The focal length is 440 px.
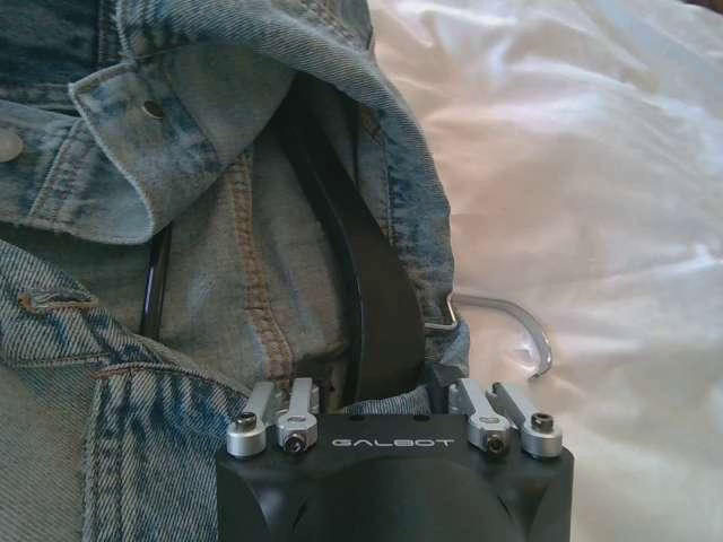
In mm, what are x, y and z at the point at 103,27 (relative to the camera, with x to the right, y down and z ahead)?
(-122, -119, 211)

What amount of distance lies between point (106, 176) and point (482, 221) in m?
0.23

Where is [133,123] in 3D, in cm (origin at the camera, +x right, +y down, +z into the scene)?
(-9.8, -6.6, 19.5)

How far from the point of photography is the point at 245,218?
8.47 inches

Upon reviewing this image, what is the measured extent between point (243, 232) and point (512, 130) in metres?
0.24

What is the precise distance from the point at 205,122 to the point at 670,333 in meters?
0.33

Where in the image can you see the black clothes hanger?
[367,283]

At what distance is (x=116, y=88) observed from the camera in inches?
7.65

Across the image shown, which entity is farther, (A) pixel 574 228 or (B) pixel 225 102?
(A) pixel 574 228

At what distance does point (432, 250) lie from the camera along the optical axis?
248 mm

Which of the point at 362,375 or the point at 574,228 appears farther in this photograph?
the point at 574,228

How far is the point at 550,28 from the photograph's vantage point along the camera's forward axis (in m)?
0.42

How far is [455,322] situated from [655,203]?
23.8cm

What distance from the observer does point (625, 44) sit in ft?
1.65

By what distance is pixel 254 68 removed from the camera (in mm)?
220

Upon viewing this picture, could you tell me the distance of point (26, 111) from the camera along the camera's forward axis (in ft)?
0.64

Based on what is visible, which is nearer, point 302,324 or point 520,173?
point 302,324

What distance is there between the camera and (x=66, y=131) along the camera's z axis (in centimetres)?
19.4
